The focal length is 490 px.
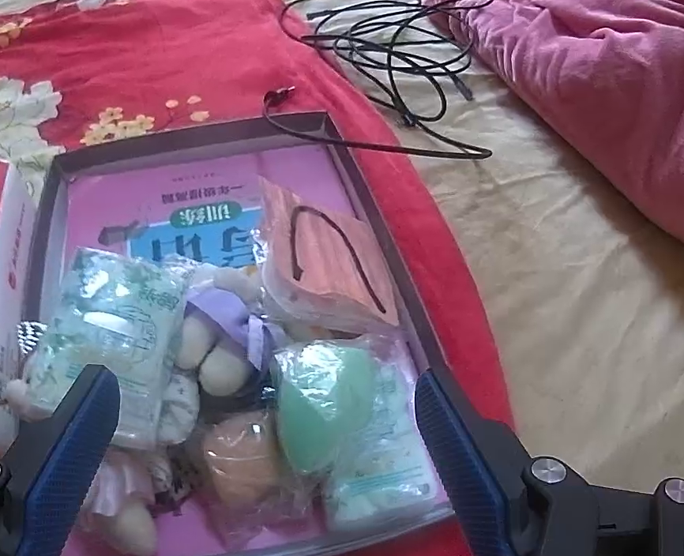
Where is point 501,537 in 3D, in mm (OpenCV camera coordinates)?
(29, 45, 73)

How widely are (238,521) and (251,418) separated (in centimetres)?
5.3

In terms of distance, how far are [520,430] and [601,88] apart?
0.953 feet

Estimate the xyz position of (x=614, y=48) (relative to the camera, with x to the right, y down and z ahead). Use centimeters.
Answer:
(24.3, -18.8, 33.9)

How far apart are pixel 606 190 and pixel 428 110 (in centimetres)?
19.5

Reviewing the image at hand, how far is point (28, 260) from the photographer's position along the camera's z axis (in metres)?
0.263

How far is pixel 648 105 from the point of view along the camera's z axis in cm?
32.5

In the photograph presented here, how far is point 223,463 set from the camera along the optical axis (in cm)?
19.9

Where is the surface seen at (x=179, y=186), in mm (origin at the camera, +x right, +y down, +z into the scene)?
(-123, -69, 351)

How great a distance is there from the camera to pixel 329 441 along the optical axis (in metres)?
0.198

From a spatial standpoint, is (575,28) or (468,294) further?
(575,28)

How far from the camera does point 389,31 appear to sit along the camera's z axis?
22.22 inches

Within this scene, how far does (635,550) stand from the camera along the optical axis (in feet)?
0.229

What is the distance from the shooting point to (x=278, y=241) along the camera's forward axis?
25.0 cm

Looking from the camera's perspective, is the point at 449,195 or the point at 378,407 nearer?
the point at 378,407

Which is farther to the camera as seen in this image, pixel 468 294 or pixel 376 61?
pixel 376 61

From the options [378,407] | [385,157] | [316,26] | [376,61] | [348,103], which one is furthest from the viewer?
[316,26]

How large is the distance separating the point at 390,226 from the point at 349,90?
187mm

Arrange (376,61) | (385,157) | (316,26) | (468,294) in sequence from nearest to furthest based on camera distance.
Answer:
(468,294) → (385,157) → (376,61) → (316,26)

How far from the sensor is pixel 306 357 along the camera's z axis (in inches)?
8.09

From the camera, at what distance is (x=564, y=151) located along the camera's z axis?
44.1cm

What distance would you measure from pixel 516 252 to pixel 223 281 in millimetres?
224

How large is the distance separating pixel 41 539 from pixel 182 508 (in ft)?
0.572
